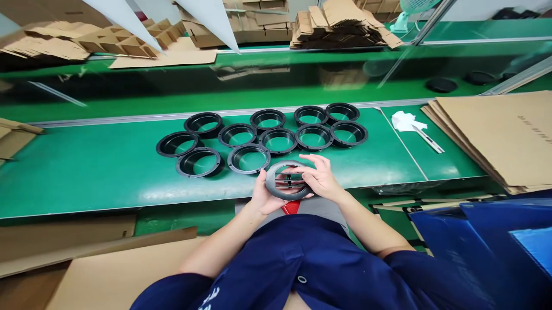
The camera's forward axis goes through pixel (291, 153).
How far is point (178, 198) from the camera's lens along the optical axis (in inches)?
15.43

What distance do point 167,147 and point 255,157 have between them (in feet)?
0.926

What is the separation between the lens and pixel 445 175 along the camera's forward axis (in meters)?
0.456

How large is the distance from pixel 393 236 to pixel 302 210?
1.245 ft

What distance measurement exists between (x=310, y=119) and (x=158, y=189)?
0.583 m

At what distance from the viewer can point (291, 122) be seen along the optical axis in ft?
1.764

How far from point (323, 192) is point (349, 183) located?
0.147 meters

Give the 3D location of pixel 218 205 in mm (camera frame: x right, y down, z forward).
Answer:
(-576, 548, 1092)

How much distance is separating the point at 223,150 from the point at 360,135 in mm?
465

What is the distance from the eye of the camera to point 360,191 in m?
1.126

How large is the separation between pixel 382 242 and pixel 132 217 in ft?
5.644

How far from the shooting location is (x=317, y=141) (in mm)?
481

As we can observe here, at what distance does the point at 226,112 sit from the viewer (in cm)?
48.6

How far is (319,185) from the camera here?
29.6 centimetres

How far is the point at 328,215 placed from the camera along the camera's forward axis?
1.727 ft

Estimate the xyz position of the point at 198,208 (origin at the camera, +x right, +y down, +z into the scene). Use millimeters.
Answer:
(-731, 573, 1091)

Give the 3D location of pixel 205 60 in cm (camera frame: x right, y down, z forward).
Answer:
(-46.8, -68.3, 75.6)

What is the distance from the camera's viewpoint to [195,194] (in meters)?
0.398
